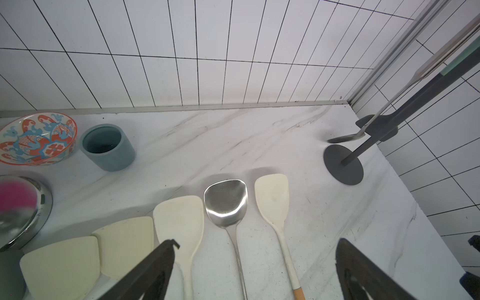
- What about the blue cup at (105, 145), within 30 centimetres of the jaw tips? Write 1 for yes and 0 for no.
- 0
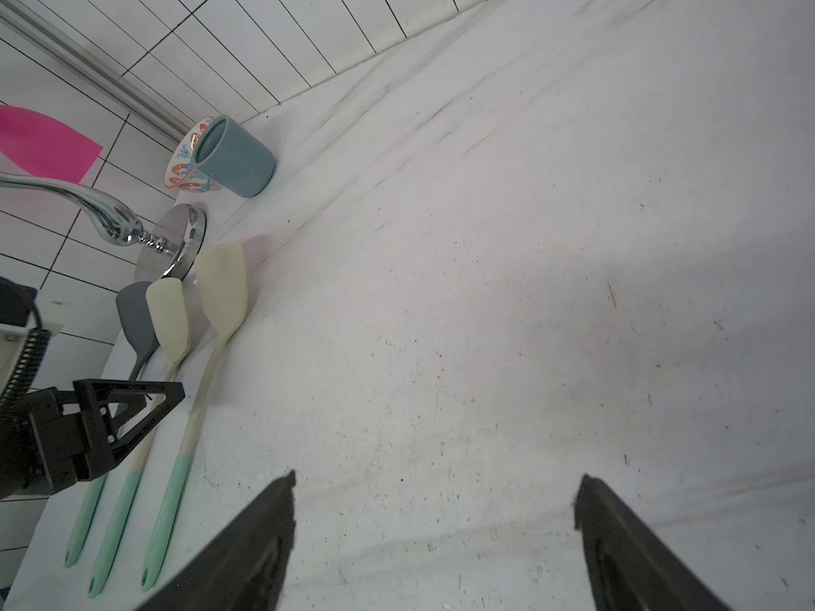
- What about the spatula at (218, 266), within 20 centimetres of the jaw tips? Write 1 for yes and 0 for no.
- 0
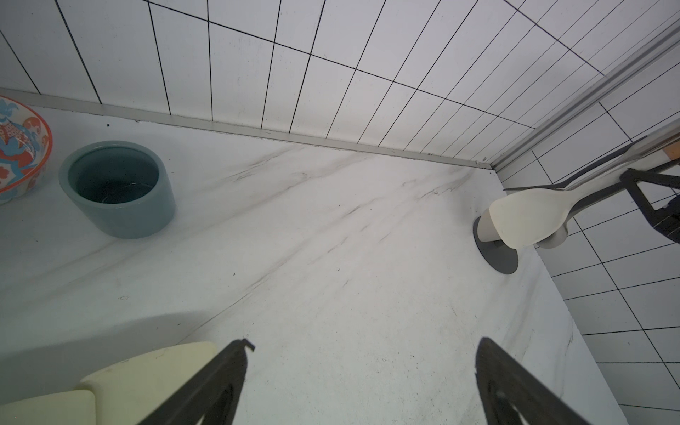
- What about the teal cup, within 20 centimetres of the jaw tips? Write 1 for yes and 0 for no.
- 0
